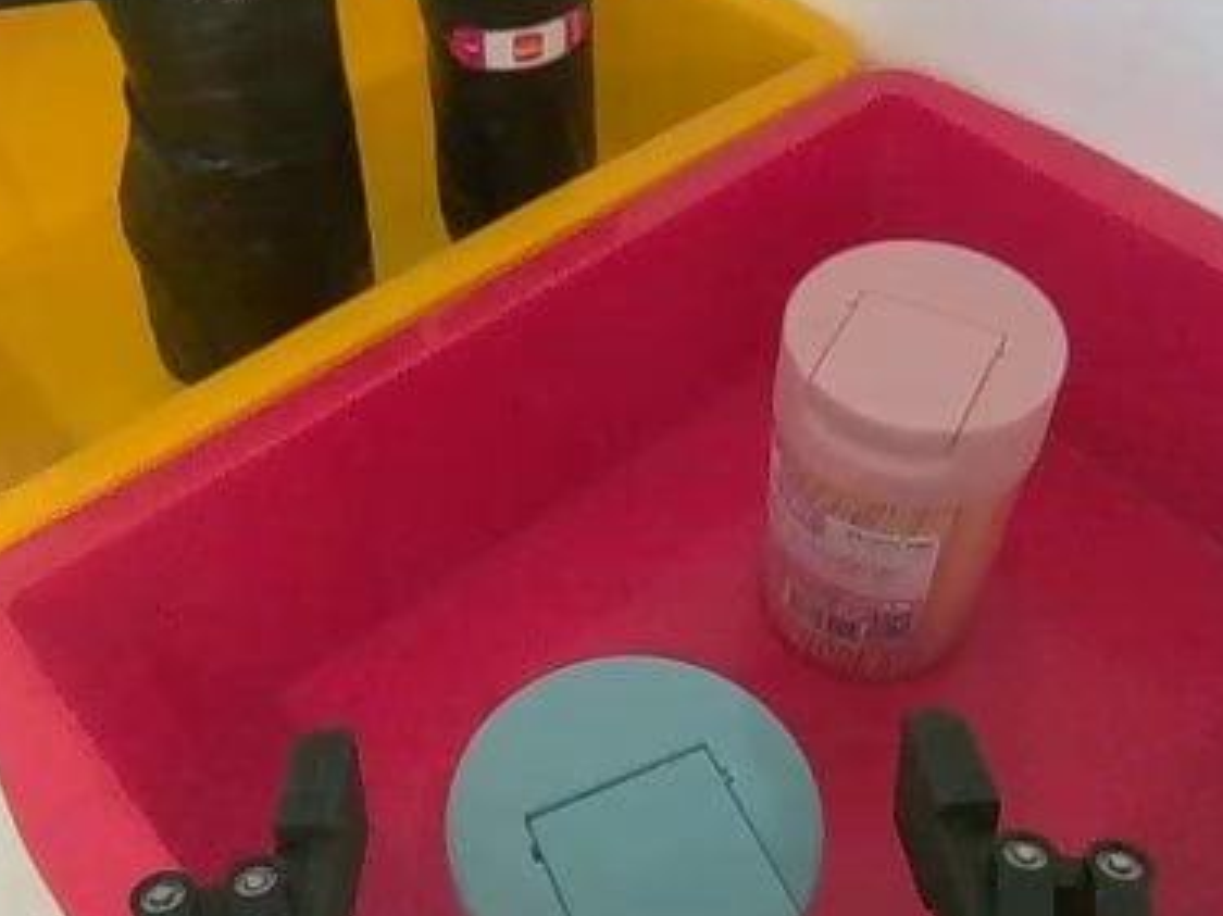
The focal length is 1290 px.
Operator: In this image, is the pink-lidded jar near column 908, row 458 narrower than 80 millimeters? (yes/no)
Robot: yes
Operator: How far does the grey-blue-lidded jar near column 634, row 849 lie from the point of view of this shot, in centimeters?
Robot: 16 centimeters
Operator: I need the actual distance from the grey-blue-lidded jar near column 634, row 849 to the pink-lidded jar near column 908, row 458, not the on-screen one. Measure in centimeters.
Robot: 9 centimeters
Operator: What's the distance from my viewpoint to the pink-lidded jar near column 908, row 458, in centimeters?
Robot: 22 centimeters
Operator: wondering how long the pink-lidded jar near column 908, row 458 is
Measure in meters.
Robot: 0.09 meters
